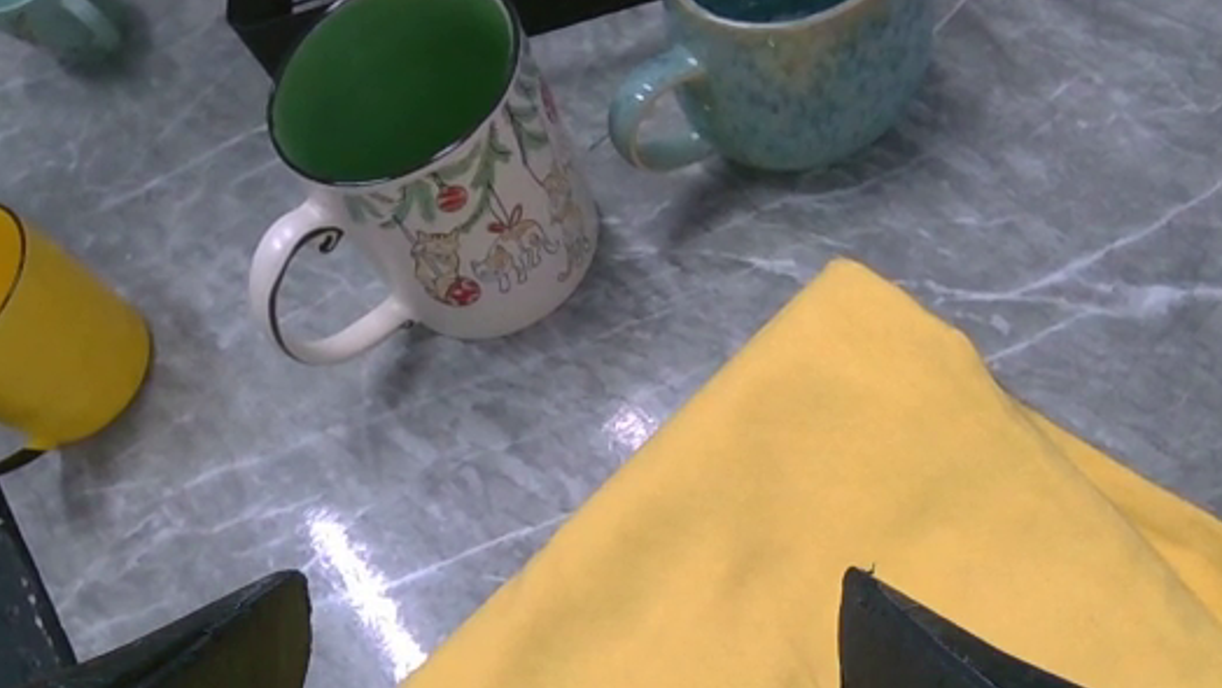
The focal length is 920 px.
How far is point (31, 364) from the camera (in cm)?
39.9
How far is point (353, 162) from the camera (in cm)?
37.7
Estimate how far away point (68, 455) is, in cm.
45.3
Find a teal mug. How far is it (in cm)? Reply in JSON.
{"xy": [803, 26], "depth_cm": 32.2}
